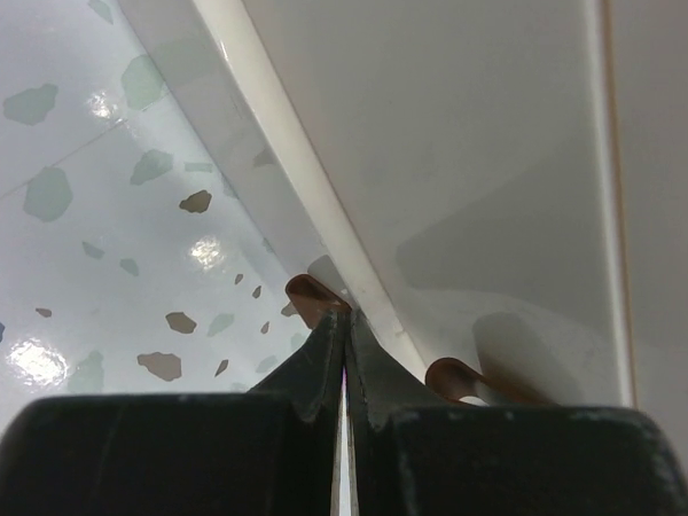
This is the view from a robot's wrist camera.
[INFO] farther object (pixel <262, 279> | pixel <297, 172>): pixel <262, 279>
[INFO] pixel <395, 140> compared to pixel <13, 208>, nearer: pixel <395, 140>
[INFO] depth margin pixel <247, 337> over pixel <132, 104>: 54 millimeters
[INFO] pixel <286, 83> camera distance: 96 millimeters
[INFO] pixel <262, 279> distance from pixel <247, 337>: 29 millimeters
